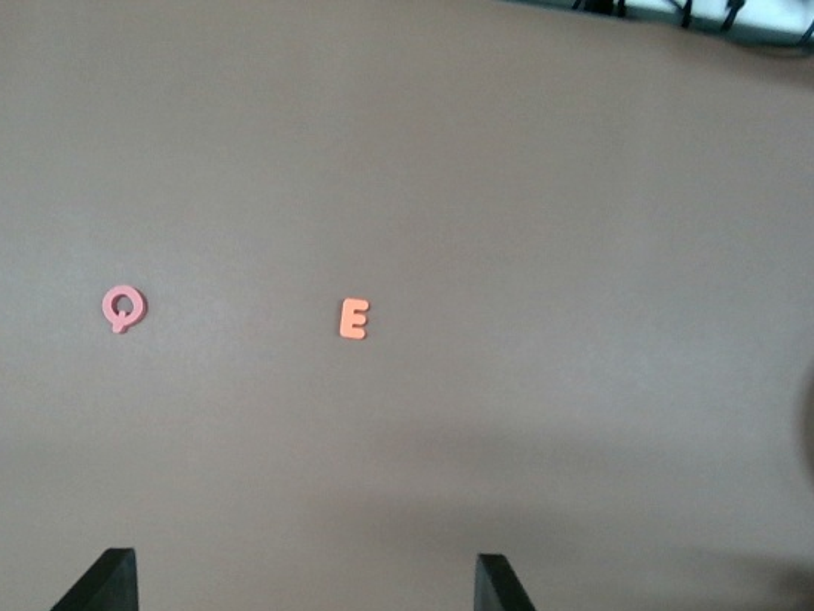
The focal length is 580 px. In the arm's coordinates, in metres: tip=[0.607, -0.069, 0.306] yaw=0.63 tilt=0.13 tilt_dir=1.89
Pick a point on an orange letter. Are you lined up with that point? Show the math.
Orange letter: pixel (355, 318)
Going straight down, the gripper lands at: (317, 452)
Offset right in the picture ~ 0.033 m
Offset up in the picture ~ 0.110 m
Picture right, in the arm's axes = (cos(yaw), sin(yaw)) = (cos(0.63), sin(0.63)) = (0.808, 0.589)
Picture up, in the arm's axes = (-sin(yaw), cos(yaw)) = (-0.589, 0.808)
Move = offset right * picture right + offset up * picture up = 0.033 * (0.808, 0.589) + 0.110 * (-0.589, 0.808) = (-0.038, 0.108) m
Goal = tip + move = (0.607, -0.069) + (-0.038, 0.108) = (0.569, 0.039) m
Distance to move = sqrt((-0.038)**2 + 0.108**2) = 0.114 m
Lined up (within 0.02 m)? 0.114 >= 0.02, so no
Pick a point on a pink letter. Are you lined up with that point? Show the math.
Pink letter: pixel (124, 308)
Going straight down, the gripper lands at: (317, 452)
Offset right in the picture ~ -0.158 m
Offset up in the picture ~ 0.121 m
Picture right, in the arm's axes = (cos(yaw), sin(yaw)) = (cos(0.63), sin(0.63)) = (0.808, 0.589)
Picture up, in the arm's axes = (-sin(yaw), cos(yaw)) = (-0.589, 0.808)
Move = offset right * picture right + offset up * picture up = -0.158 * (0.808, 0.589) + 0.121 * (-0.589, 0.808) = (-0.199, 0.005) m
Goal = tip + move = (0.607, -0.069) + (-0.199, 0.005) = (0.408, -0.064) m
Distance to move = sqrt((-0.199)**2 + 0.005**2) = 0.199 m
Lined up (within 0.02 m)? 0.199 >= 0.02, so no
